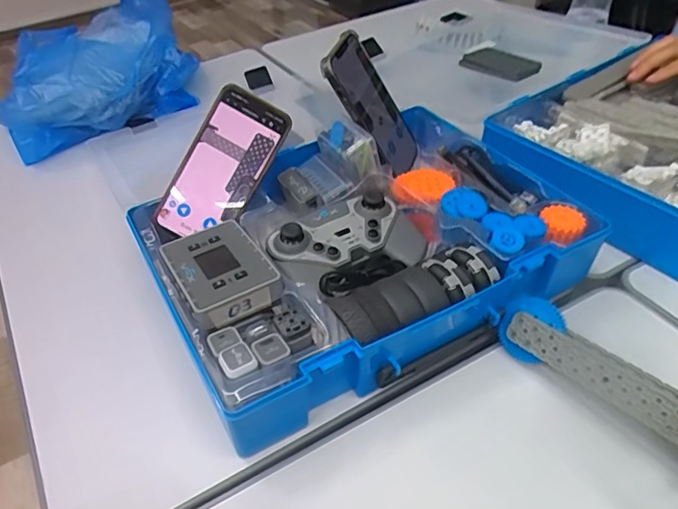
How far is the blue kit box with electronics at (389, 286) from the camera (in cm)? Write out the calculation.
Opposite edges: (211, 400), (599, 215)
True size across the line of sight ≈ 40.9 cm
Size in pixels = √((599 − 211)² + (400 − 215)²) = 430 px
Focal length ≈ 520 px
Distance from the camera = focal length × true size / size in pixels = 520 × 40.9 / 430 = 49.5 cm
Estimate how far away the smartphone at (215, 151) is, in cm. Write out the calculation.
Opposite edges: (255, 95), (178, 237)
True size across the line of sight ≈ 16.0 cm
Size in pixels = √((255 − 178)² + (237 − 95)²) = 162 px
Distance from the camera = focal length × true size / size in pixels = 520 × 16.0 / 162 = 51.4 cm
